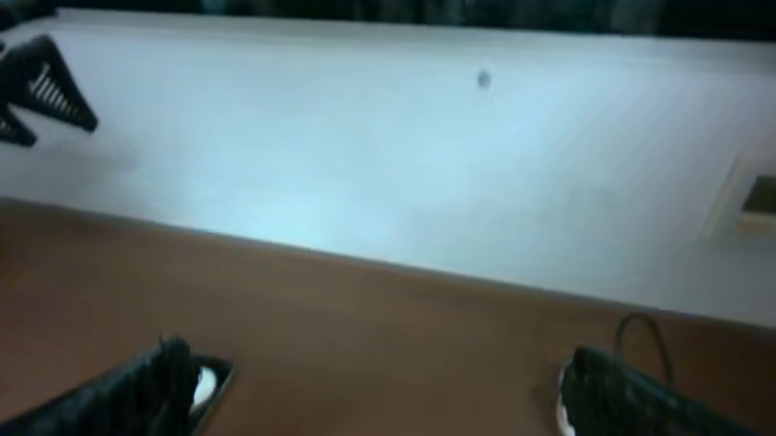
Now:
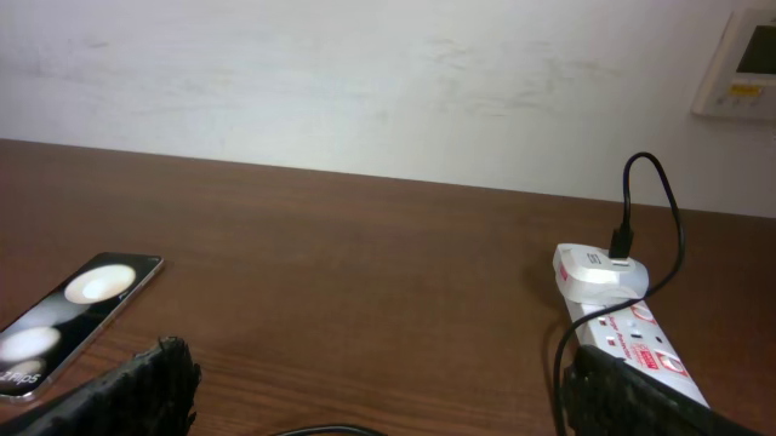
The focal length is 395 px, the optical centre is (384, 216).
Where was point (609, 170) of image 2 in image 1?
[627, 278]
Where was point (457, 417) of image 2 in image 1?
out of view
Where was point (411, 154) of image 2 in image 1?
[444, 252]
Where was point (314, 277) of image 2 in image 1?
[359, 386]
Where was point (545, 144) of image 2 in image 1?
[564, 253]
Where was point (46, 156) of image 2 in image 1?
[137, 234]
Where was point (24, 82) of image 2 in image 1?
[125, 173]
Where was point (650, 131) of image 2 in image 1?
[663, 250]
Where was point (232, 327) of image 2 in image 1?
out of view
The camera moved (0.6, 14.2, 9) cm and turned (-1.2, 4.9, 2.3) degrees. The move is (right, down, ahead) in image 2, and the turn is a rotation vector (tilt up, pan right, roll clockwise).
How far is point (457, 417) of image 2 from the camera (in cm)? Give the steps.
Same point in image 1: out of view, so can't triangulate
Estimated depth ≈ 27.1 cm
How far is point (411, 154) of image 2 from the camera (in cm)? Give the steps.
Same point in image 1: (444, 252)
Lens distortion: small
With the camera's turn undone = (444, 252) rotated by (1.2, -4.9, -2.3) degrees = (411, 242)
Parallax in y = 242 - 154 = 88 px
Pixels from centre = 242 - 216 = 26 px
Depth = (focal length * move down - pixels from centre * move ahead) / parallax = (395 * 14.2 - 26 * 9) / 88 = (5609 - 234) / 88 = 5375 / 88 = 61.1 cm
